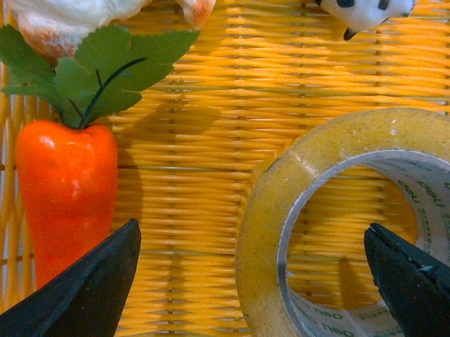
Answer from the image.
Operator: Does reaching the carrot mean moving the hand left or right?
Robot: left
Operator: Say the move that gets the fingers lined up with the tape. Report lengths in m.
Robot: right by 0.007, up by 0.010
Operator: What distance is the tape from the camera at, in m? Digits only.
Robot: 0.095
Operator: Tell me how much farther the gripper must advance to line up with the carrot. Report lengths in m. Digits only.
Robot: 0.015
